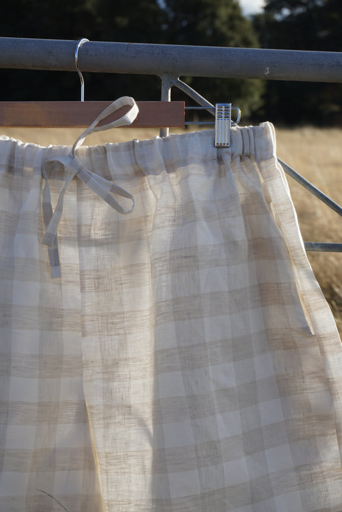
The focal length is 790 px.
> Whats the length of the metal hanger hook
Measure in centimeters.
7.1 centimetres
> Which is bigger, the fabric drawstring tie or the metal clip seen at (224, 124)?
The fabric drawstring tie
